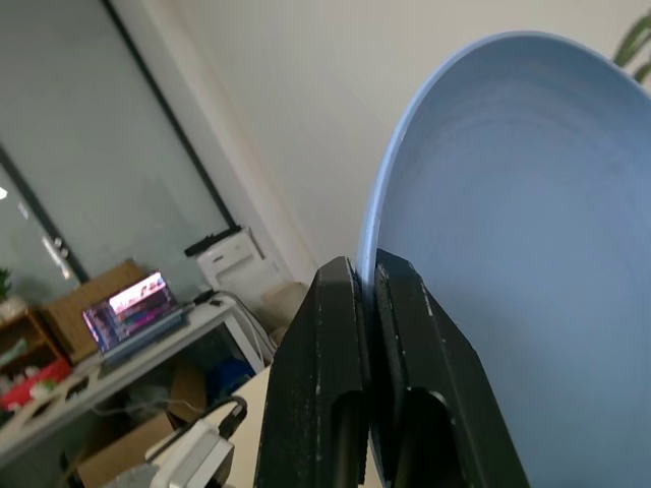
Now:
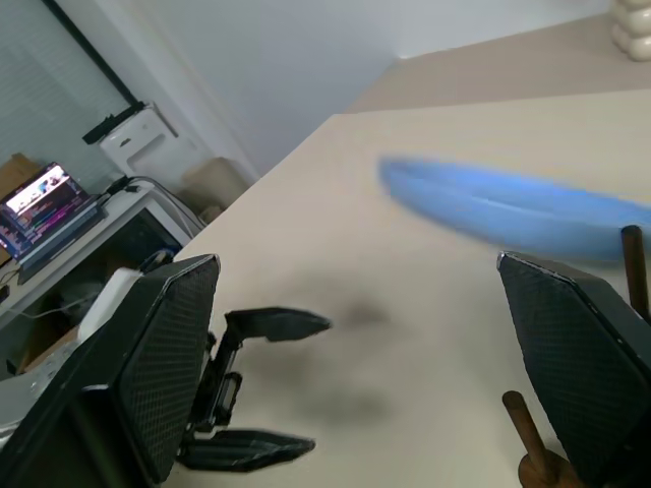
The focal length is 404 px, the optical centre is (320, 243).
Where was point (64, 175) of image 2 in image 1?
[161, 282]
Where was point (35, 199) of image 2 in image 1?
[132, 300]
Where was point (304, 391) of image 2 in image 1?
out of view
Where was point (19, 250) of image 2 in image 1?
[107, 345]
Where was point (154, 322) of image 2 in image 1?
on the gripper
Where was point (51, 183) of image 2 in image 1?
[149, 288]
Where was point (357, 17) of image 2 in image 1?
hidden
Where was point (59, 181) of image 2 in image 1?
[156, 287]
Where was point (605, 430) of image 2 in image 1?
on the gripper
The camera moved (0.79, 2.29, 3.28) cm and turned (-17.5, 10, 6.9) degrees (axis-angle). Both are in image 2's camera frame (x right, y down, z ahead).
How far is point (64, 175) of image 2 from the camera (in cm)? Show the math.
In image 1: (161, 282)
Lens distortion: small
Corrected for the turn = (161, 282) rotated by (17.5, -10, -6.9) degrees = (69, 181)
Disparity in y = 181 − 175 = 6 px, too small to triangulate
Estimated depth ≈ 143.0 cm
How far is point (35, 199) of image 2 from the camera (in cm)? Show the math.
In image 1: (132, 300)
Lens distortion: small
Corrected for the turn = (132, 300) rotated by (17.5, -10, -6.9) degrees = (40, 204)
Disparity in x = 40 − 35 = 5 px, too small to triangulate
Estimated depth ≈ 139.1 cm
